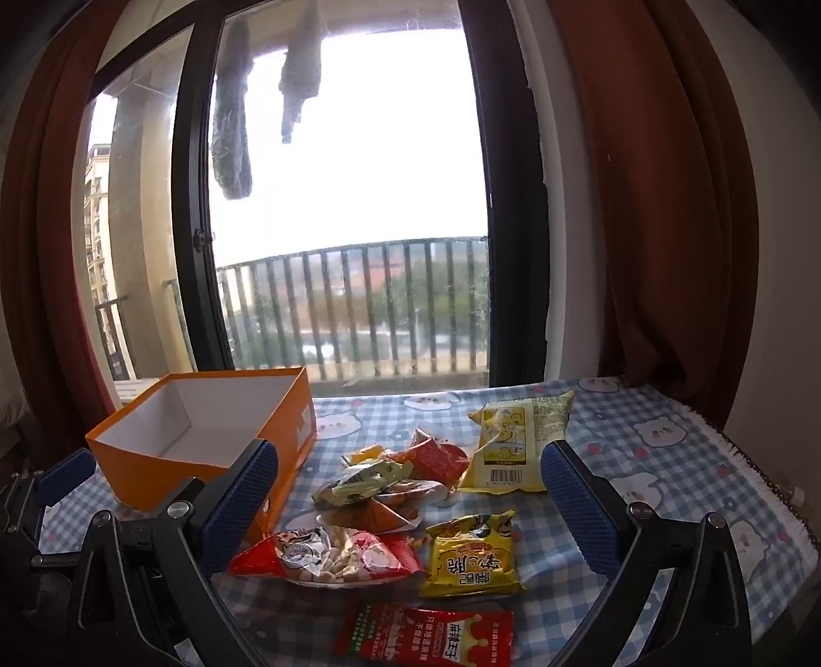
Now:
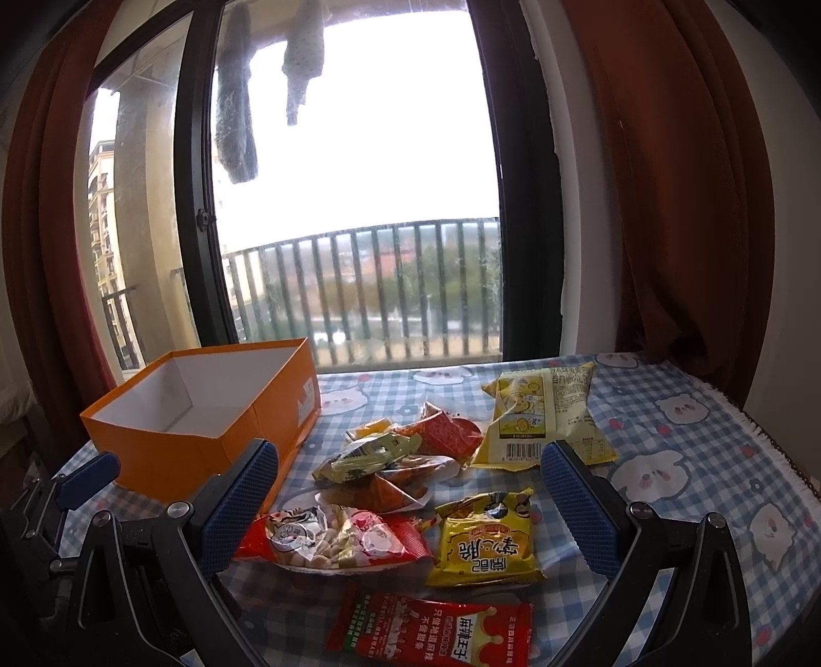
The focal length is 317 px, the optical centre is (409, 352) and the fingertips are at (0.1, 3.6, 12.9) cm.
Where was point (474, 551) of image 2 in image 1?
[461, 566]
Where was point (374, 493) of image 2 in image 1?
[370, 515]
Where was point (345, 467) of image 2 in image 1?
[344, 492]
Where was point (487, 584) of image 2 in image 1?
[473, 594]
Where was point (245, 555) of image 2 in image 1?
[255, 572]
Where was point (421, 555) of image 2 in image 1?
[414, 570]
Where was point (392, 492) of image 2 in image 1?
[387, 514]
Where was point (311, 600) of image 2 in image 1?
[317, 611]
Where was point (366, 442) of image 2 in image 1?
[363, 469]
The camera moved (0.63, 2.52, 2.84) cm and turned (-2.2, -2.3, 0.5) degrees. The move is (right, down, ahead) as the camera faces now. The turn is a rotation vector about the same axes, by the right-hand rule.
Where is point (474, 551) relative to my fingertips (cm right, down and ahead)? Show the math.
In image 1: (461, 566)
Lens distortion: too large to triangulate
Depth ≈ 20.2 cm
Right of the camera ≈ 5.0 cm
Down from the camera ≈ 15.1 cm
Offset = (right, down, depth) - fingertips = (5.0, 15.1, 20.2) - (0.1, 3.6, 12.9) = (4.9, 11.5, 7.3) cm
Between the fingers? no
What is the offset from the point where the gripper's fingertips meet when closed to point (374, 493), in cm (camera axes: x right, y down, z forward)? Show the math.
In image 1: (370, 515)
Lens distortion: too large to triangulate
Depth ≈ 27.0 cm
Right of the camera ≈ -3.2 cm
Down from the camera ≈ 13.0 cm
Offset = (right, down, depth) - fingertips = (-3.2, 13.0, 27.0) - (0.1, 3.6, 12.9) = (-3.3, 9.4, 14.1) cm
Between the fingers? no
